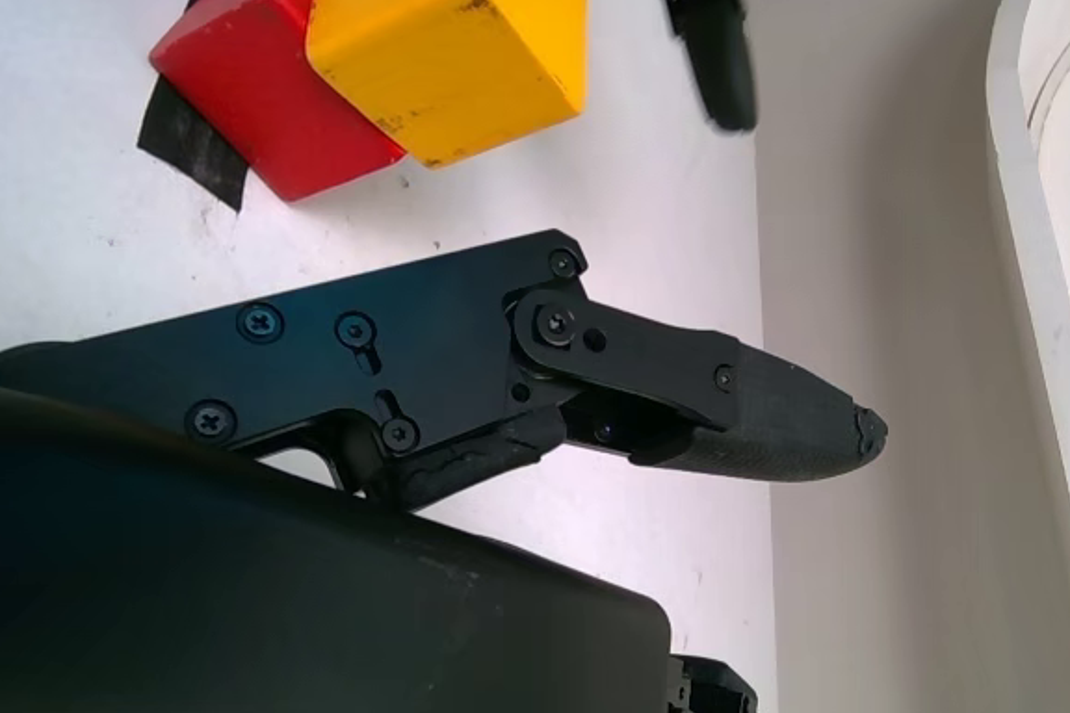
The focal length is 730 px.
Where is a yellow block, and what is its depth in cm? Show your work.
Position in the image: (463, 65)
Edge pixels: (318, 72), (586, 72)
Apparent size = 586 - 318 = 268 px
Actual size ≈ 6.5 cm
Distance from the camera = focal length × actual size / apparent size = 730 × 6.5 / 268 = 17.7 cm
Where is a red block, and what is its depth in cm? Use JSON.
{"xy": [234, 60], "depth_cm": 17.9}
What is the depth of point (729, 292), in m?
0.689
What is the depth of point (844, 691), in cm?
81.6
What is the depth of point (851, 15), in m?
1.093
